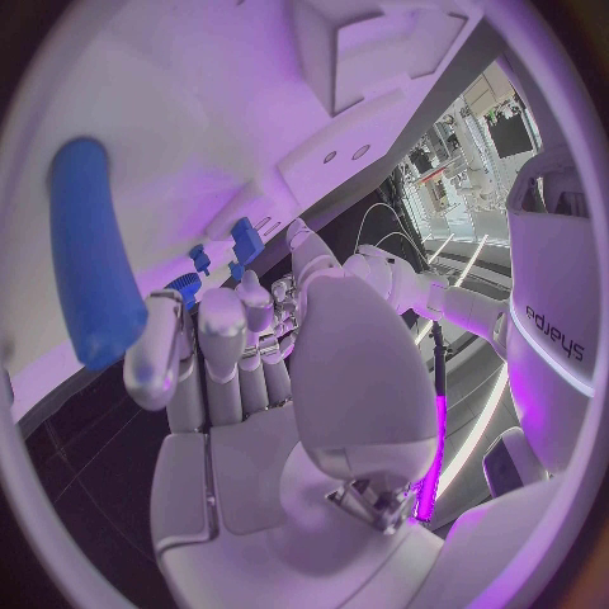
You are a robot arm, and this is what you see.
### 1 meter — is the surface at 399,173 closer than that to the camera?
yes

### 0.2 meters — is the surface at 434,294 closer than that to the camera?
no

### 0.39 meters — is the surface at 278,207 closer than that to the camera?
yes

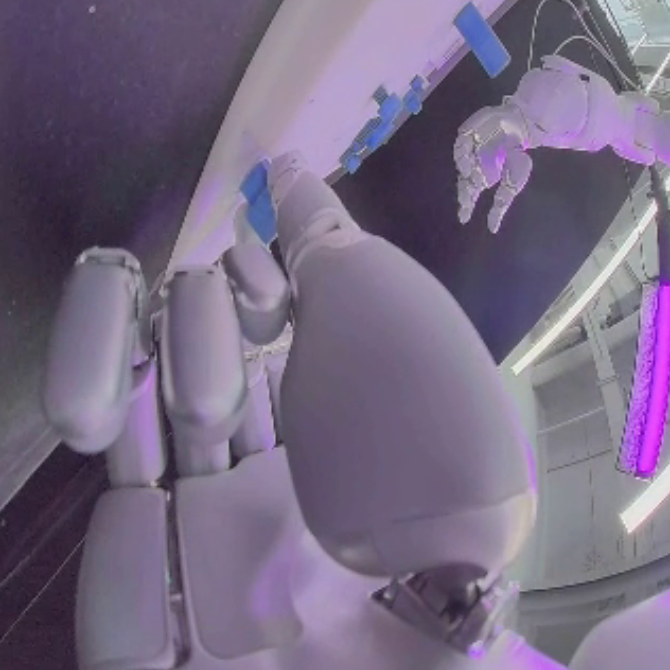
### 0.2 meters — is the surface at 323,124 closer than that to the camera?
yes

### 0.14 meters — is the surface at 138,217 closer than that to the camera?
yes

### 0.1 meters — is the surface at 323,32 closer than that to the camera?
yes

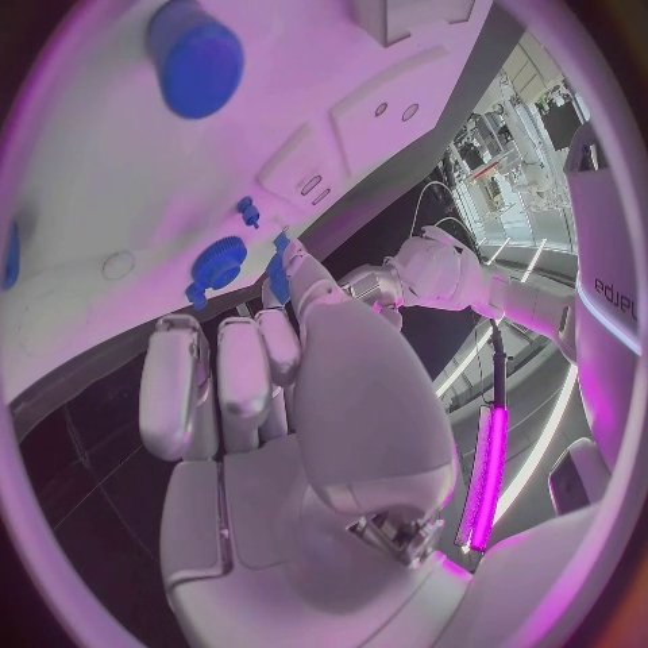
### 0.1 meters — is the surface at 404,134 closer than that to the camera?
no

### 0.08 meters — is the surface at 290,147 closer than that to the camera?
no

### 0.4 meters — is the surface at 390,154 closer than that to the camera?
yes

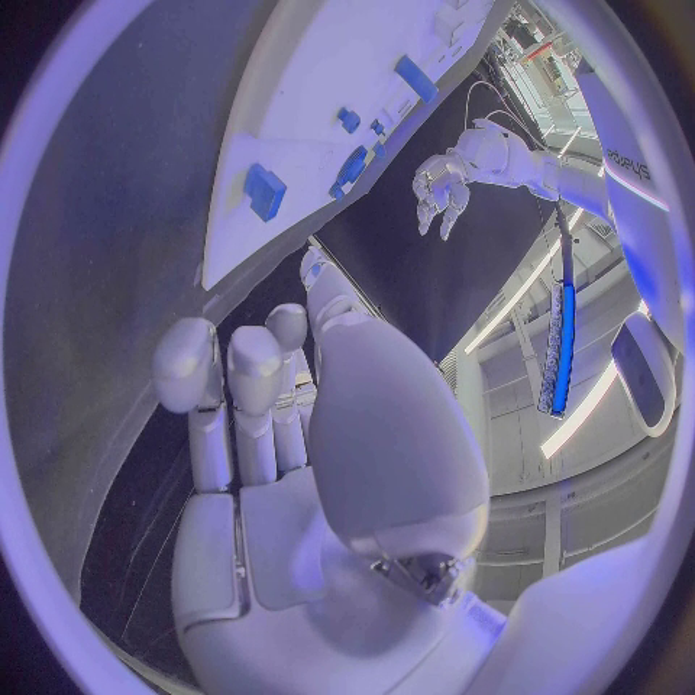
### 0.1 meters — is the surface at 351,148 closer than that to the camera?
no

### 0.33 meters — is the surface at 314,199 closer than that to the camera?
yes

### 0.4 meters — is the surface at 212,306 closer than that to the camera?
yes

